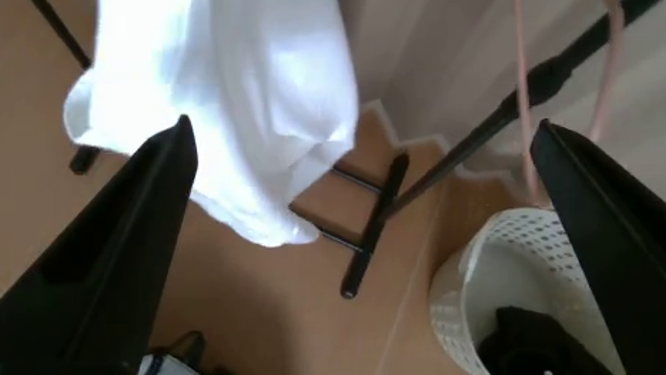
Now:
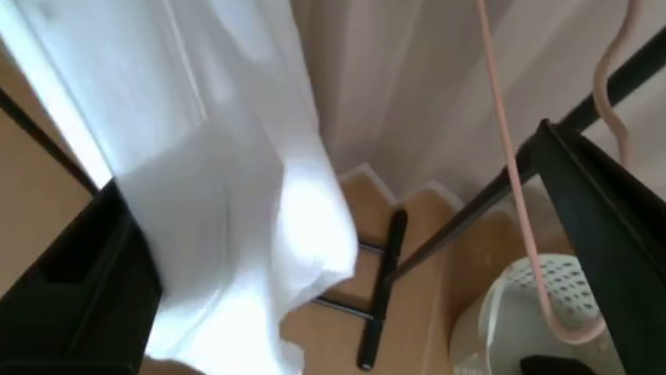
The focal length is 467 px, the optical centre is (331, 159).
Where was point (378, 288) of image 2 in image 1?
[371, 225]
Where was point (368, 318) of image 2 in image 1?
[357, 251]
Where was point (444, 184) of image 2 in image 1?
[448, 139]
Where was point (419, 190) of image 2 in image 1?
[424, 140]
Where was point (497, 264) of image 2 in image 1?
[487, 215]
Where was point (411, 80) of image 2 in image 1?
[430, 20]
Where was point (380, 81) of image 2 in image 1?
[399, 18]
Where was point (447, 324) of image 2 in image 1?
[430, 268]
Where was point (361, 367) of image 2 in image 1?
[344, 294]
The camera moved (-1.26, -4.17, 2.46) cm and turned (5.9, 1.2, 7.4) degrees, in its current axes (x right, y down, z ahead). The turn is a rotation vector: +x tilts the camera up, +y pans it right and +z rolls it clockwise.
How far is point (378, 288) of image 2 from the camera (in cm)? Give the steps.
In image 1: (371, 225)
Lens distortion: small
With the camera's turn undone = (371, 225) rotated by (-5.9, -1.2, -7.4) degrees = (373, 269)
Disparity in y = 269 - 288 = -19 px
Pixels from centre = 269 - 159 = 110 px
Depth = (focal length * move down - pixels from centre * move ahead) / disparity = (467 * (-4.17) - 110 * 2.46) / (-19) = (-1947.39 - 270.6) / (-19) = -2217.99 / (-19) = 116.7 cm
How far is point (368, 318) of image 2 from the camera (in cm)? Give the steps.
In image 1: (357, 251)
Lens distortion: small
With the camera's turn undone = (357, 251) rotated by (-5.9, -1.2, -7.4) degrees = (363, 298)
Disparity in y = 298 - 318 = -20 px
Pixels from centre = 298 - 159 = 139 px
Depth = (focal length * move down - pixels from centre * move ahead) / disparity = (467 * (-4.17) - 139 * 2.46) / (-20) = (-1947.39 - 341.94) / (-20) = -2289.33 / (-20) = 114.5 cm
